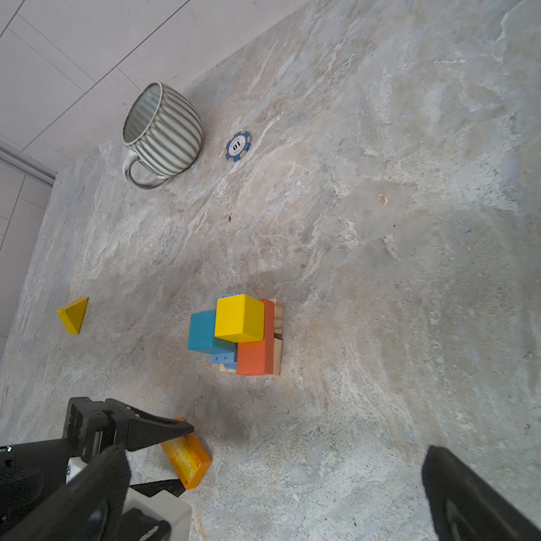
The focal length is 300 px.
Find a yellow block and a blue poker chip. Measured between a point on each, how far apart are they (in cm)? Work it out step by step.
Yellow block: at (239, 325), depth ~ 23.6 cm
Blue poker chip: at (239, 143), depth ~ 38.7 cm
Difference in the image plane ~ 20.2 cm
Depth difference = 38.7 - 23.6 = 15.1 cm
Total distance = sqrt(difference in the image plane**2 + depth difference**2) = sqrt(20.2**2 + 15.1**2) = 25.2 cm
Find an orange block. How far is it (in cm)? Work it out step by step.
Location: (185, 451)
Edges: (173, 467), (205, 450)
Size in the image = sqrt((205 - 173)**2 + (467 - 450)**2) = 36 px
Physical size ~ 3.4 cm
Depth = focal length * physical size / size in the image = 300 * 3.4 / 36 = 28.3 cm
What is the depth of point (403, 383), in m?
0.217
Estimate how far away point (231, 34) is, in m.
0.457
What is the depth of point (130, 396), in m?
0.374
